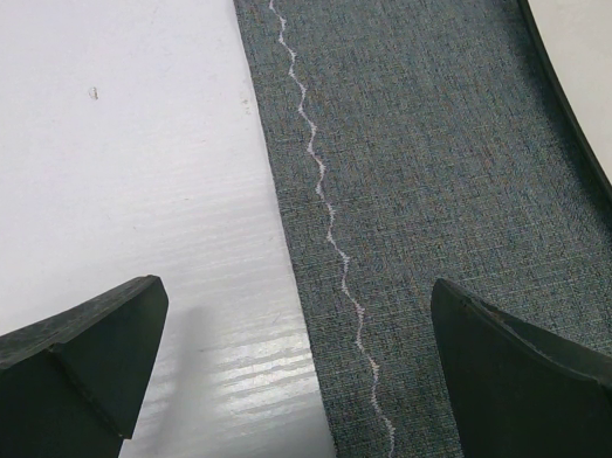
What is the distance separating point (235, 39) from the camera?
23.0 cm

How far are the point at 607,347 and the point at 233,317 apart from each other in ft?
0.475

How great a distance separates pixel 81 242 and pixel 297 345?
100mm

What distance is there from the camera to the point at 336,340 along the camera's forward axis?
0.174m

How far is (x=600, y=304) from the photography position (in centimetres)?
17.9

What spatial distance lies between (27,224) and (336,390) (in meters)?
0.145

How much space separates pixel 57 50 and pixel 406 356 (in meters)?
0.220

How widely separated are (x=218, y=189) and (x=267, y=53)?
0.077 m

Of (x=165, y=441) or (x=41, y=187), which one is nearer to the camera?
(x=165, y=441)

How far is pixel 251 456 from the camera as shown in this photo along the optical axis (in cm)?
16.0

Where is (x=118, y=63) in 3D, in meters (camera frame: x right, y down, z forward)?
(-0.092, -0.081, 0.225)

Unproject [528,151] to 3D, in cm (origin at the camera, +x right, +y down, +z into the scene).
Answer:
(10.0, -3.5, 20.5)

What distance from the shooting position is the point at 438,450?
0.159 m

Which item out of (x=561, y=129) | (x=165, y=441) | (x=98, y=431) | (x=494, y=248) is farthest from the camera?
(x=561, y=129)

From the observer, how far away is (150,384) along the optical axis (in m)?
0.169

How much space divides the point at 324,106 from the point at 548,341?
0.500 ft

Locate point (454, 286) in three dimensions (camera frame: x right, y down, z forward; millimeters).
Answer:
(43, 17, 131)

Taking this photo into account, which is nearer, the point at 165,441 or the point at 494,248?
the point at 165,441

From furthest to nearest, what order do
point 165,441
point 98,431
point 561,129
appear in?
point 561,129
point 165,441
point 98,431

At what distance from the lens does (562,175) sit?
200 millimetres

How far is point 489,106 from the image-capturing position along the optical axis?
0.214m

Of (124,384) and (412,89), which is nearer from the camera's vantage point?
(124,384)

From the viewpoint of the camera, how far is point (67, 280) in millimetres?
184
